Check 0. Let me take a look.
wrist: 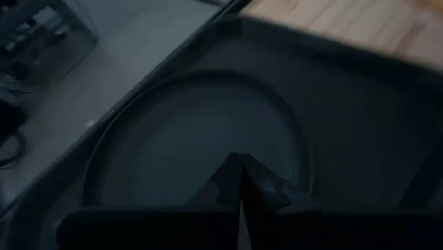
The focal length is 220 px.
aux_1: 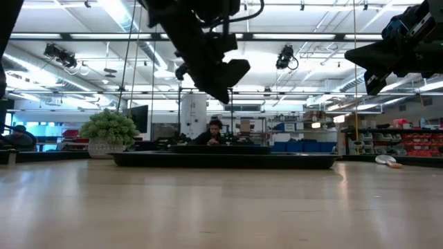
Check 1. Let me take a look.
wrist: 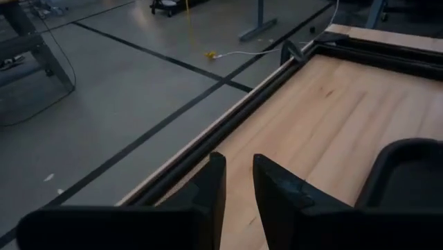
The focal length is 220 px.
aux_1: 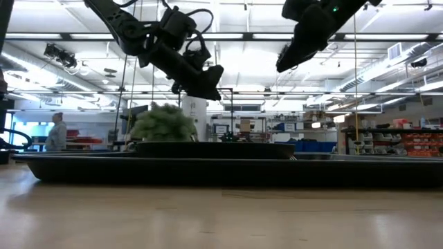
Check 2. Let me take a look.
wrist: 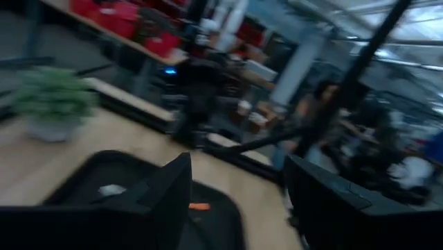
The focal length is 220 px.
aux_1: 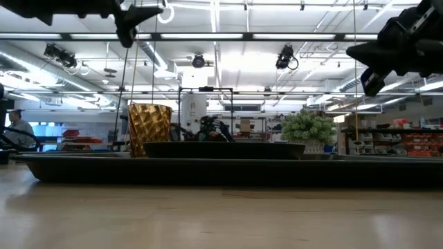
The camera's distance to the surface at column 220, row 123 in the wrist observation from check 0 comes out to 0.278 metres.
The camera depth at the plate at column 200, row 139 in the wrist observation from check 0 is 0.275 metres.
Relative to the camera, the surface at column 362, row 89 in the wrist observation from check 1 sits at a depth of 0.406 metres.
